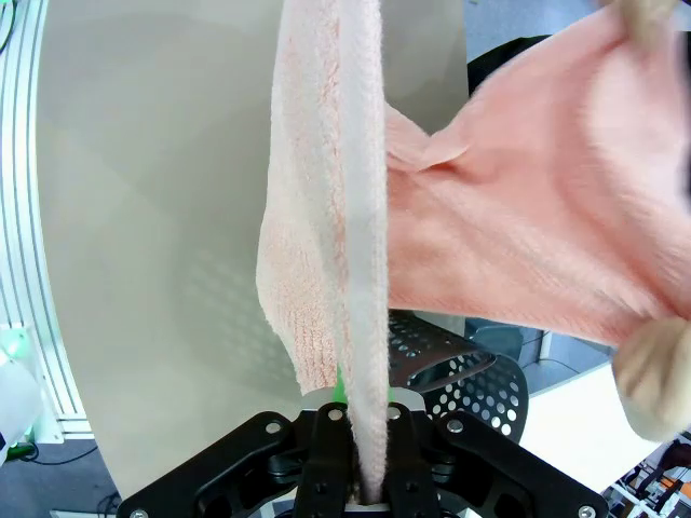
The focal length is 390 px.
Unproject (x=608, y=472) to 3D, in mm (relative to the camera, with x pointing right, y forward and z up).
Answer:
(861, 950, -680)

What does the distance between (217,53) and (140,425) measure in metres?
0.51

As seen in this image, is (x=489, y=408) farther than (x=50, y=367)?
No

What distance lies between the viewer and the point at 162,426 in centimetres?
48.7

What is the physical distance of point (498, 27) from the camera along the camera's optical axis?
4.761 feet

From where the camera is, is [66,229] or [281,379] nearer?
[66,229]

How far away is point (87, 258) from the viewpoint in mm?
414

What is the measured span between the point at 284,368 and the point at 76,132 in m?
0.42

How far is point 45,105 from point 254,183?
0.30 meters

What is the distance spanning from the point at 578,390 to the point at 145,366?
87.3 centimetres

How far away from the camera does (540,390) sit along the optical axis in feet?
2.39

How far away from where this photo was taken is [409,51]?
1.584 feet

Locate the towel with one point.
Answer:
(355, 248)

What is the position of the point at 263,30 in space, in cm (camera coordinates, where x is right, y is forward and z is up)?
(-10.4, 42.1, 29.5)

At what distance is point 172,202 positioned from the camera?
43.6 centimetres

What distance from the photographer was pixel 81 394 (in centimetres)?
44.0

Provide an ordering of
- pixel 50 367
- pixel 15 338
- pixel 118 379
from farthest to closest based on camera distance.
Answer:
pixel 50 367, pixel 15 338, pixel 118 379

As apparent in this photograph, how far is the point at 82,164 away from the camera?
389 millimetres
